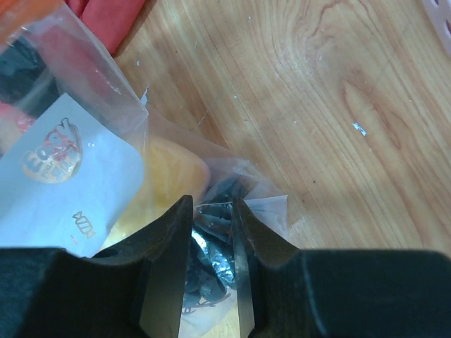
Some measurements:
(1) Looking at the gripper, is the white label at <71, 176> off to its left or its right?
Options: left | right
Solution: left
